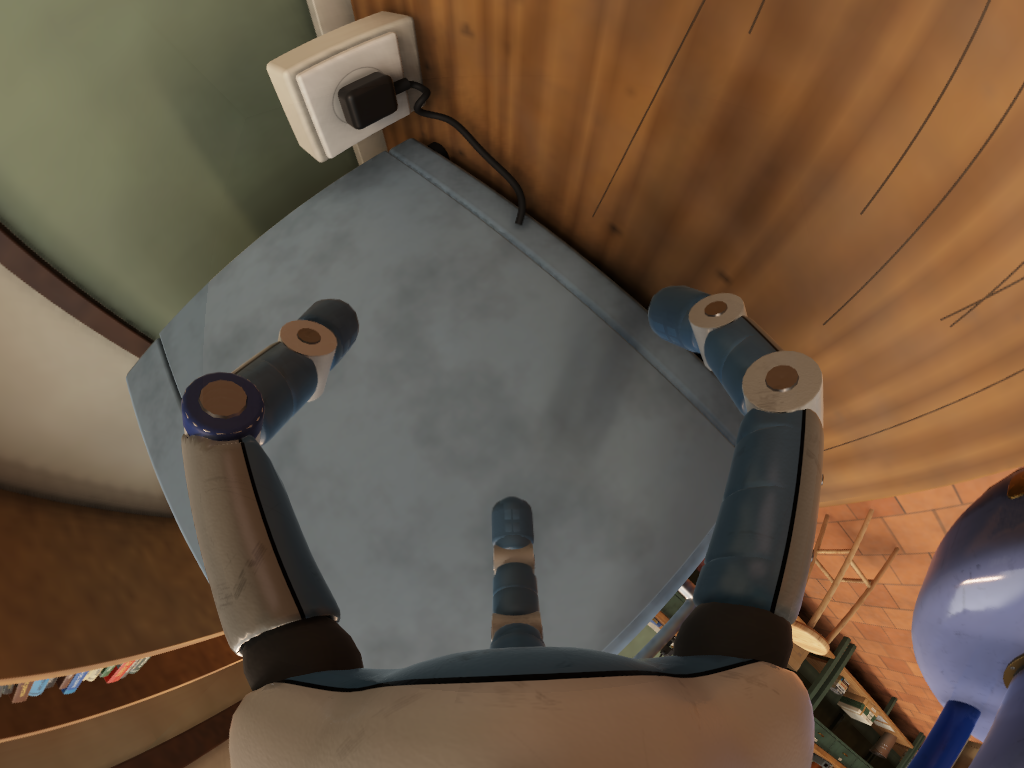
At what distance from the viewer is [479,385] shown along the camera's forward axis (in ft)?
0.810

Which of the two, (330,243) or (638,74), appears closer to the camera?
(638,74)

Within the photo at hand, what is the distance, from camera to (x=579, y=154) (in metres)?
0.225

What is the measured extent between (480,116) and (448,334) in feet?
0.591

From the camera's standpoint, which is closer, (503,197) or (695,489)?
(695,489)

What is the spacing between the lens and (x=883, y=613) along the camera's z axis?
1.337 metres

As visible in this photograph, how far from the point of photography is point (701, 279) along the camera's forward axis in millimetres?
224

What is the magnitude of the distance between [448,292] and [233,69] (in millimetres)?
322

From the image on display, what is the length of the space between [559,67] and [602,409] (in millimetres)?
214

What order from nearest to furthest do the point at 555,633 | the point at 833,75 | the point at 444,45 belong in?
1. the point at 833,75
2. the point at 555,633
3. the point at 444,45

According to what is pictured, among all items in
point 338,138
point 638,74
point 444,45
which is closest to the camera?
point 638,74

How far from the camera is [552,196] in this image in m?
0.279

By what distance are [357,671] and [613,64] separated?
245mm

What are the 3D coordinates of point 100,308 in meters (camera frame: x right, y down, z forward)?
(-0.448, -0.082, 0.254)

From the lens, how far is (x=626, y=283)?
0.289m

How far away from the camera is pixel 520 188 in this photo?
0.278m

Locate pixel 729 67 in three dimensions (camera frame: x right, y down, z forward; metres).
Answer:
(0.094, -0.136, 0.112)

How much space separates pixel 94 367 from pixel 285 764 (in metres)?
0.562

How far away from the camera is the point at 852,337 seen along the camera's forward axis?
15.4cm

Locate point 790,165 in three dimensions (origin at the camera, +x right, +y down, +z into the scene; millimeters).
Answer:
(124, -98, 126)

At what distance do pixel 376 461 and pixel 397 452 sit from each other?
15 mm

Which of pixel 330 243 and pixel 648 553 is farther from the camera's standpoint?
pixel 330 243

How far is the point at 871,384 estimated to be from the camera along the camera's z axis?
15.7 centimetres
